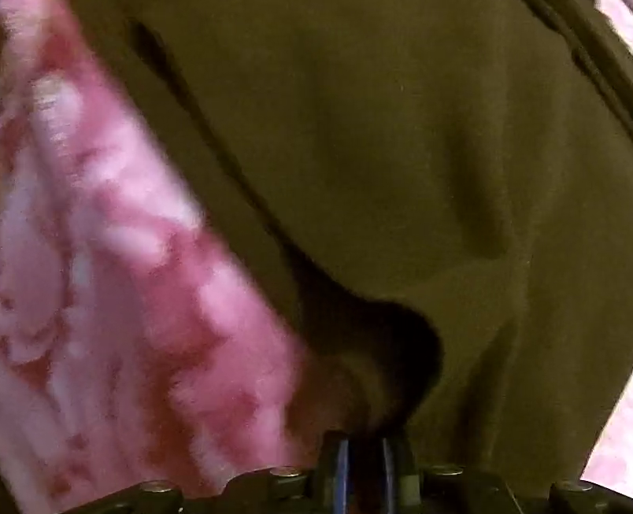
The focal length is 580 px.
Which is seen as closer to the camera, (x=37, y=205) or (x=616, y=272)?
(x=37, y=205)

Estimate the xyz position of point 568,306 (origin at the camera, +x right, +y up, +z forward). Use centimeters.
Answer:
(11.0, -2.1, 24.1)

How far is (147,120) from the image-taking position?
0.184 meters

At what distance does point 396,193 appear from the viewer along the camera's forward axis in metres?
0.207

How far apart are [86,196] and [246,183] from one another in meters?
0.050

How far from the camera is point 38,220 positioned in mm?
202

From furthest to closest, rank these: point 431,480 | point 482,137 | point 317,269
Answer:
1. point 482,137
2. point 317,269
3. point 431,480

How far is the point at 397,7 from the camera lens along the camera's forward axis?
28.4cm

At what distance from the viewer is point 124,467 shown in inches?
7.99

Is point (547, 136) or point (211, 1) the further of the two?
point (547, 136)

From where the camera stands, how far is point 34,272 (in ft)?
0.704

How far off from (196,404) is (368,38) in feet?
0.573

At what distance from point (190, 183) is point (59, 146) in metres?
0.047

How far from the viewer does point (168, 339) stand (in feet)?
0.535

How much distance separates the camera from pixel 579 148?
32.6cm

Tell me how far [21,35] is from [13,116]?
1.24 inches

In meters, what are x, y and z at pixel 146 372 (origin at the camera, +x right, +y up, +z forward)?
(-0.052, -0.035, 0.173)

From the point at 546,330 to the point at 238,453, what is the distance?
0.136 metres

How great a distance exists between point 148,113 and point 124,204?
0.034 meters

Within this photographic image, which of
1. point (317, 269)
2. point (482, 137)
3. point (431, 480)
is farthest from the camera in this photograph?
point (482, 137)

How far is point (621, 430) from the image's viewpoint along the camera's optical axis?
25.4 cm

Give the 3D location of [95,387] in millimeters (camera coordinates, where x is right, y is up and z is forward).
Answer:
(-82, -47, 204)
